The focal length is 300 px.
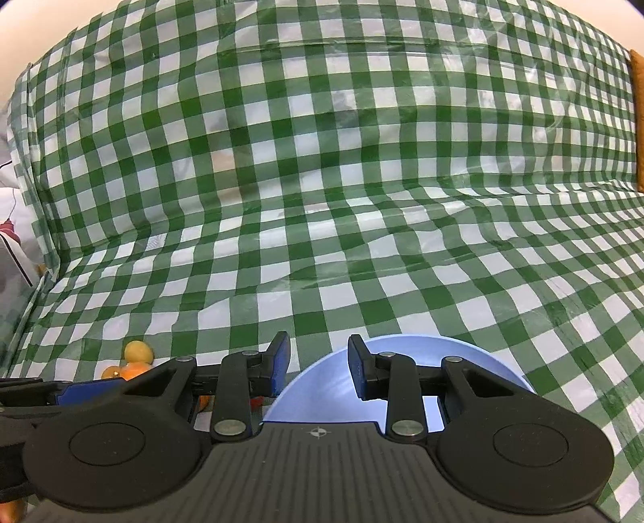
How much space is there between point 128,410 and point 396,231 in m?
0.336

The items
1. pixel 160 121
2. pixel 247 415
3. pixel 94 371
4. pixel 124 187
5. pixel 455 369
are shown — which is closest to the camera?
pixel 247 415

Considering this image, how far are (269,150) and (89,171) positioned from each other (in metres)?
0.296

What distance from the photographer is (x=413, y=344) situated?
8.43 inches

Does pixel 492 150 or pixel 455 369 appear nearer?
pixel 455 369

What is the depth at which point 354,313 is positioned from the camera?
10.60 inches

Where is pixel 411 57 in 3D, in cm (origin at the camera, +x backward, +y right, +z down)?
(-35.1, 13.7, -31.5)

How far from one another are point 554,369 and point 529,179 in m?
0.394

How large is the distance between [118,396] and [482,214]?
41.2 centimetres

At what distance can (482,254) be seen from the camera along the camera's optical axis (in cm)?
31.3

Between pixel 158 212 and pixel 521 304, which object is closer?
pixel 521 304

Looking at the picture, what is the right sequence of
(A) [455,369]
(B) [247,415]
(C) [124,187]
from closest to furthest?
(B) [247,415] → (A) [455,369] → (C) [124,187]

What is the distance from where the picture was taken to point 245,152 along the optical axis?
395 millimetres

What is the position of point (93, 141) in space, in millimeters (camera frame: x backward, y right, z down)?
(-332, -344, -195)

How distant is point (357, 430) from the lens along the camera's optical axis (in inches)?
2.24

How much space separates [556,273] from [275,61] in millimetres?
449

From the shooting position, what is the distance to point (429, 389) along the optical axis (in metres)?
0.088

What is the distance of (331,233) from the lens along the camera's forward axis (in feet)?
1.190

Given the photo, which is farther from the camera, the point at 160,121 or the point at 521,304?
the point at 160,121

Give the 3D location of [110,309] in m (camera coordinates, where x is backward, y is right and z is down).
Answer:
(-0.297, -0.252, 0.049)

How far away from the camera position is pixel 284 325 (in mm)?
266

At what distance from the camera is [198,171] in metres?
0.396

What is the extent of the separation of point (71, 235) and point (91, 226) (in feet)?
0.183
